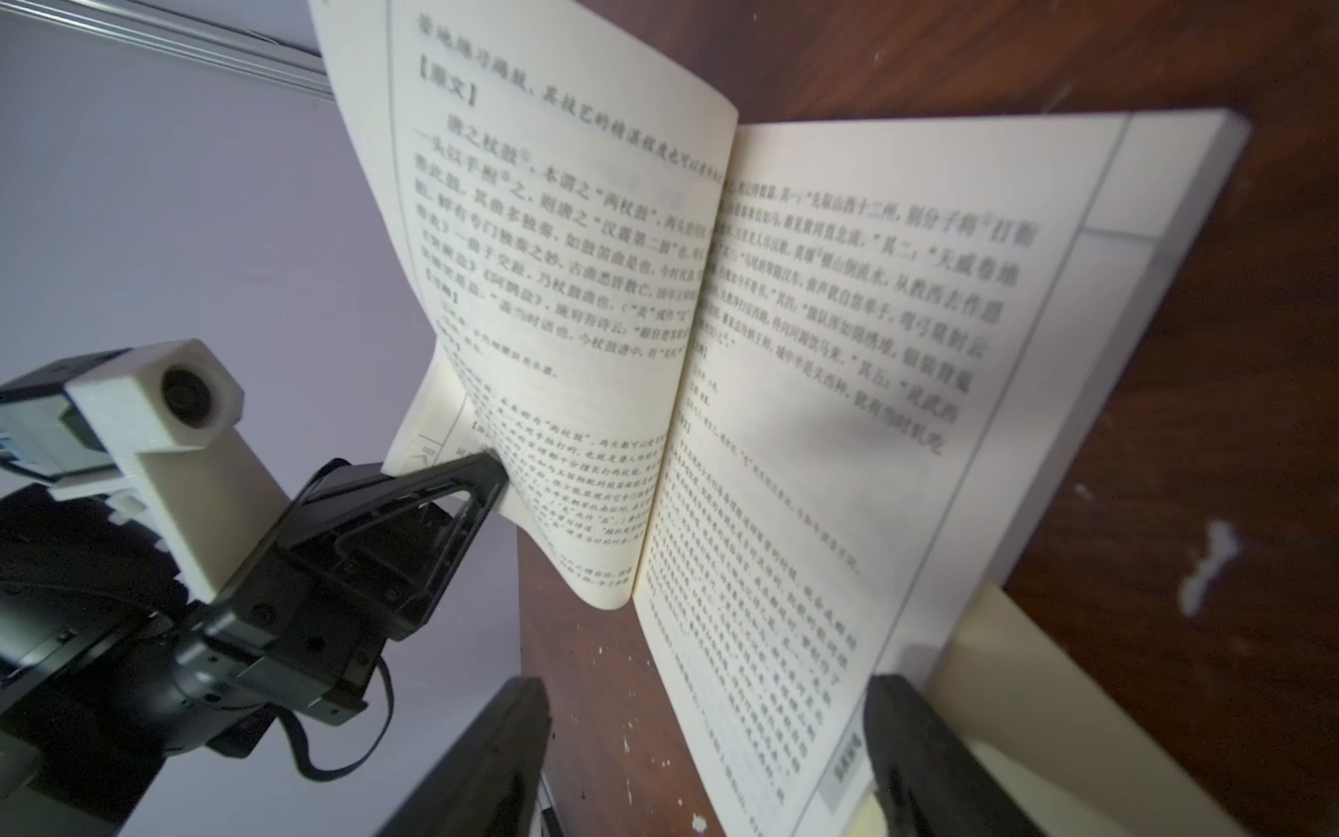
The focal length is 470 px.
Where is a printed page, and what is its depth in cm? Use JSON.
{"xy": [546, 164], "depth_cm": 11.0}
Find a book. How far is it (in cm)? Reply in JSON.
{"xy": [788, 341], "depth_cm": 12.7}
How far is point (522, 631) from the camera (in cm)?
56.1
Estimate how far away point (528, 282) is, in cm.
12.5
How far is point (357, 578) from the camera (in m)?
0.205
